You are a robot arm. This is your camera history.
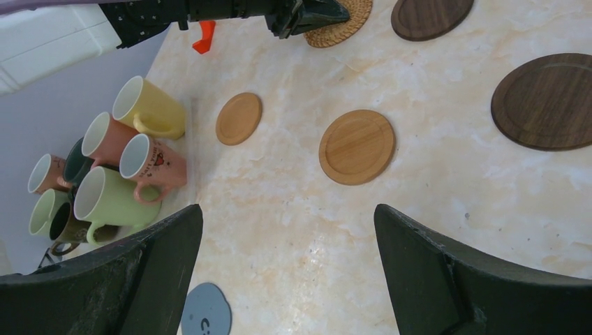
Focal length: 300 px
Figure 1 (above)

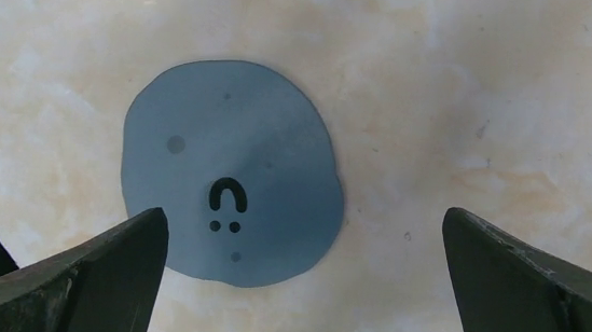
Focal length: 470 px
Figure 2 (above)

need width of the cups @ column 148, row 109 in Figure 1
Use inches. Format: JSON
{"estimate_in": 4.8}

